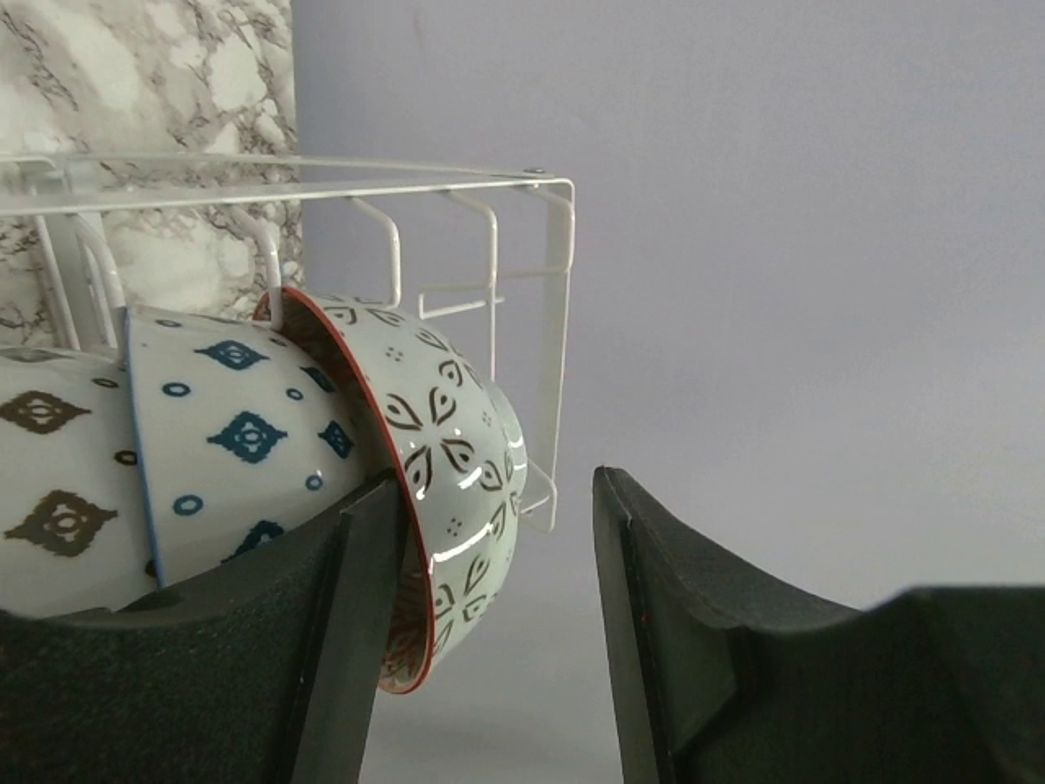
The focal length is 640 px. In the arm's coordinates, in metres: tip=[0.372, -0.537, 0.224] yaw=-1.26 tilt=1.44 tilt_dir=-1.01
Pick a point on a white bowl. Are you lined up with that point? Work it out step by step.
White bowl: at (462, 477)
Where the gripper would land, going straight down: (464, 477)
Offset right in the image: about 0.000 m
Offset up in the image: about -0.001 m
Image right, in the arm's axes = (cos(yaw), sin(yaw)) = (cos(-1.26), sin(-1.26)) = (0.306, -0.952)
Image up, in the arm's axes = (-sin(yaw), cos(yaw)) = (0.952, 0.306)
Move = offset right * image right + offset up * image up = 0.000 * (0.306, -0.952) + (-0.001) * (0.952, 0.306) = (-0.001, 0.000) m
New position = tip + move = (0.372, -0.537) + (-0.001, 0.000) = (0.371, -0.537) m
Length of the move = sqrt((-0.001)^2 + 0.000^2) = 0.001 m
Lined up (within 0.02 m)? 0.001 < 0.02, so yes
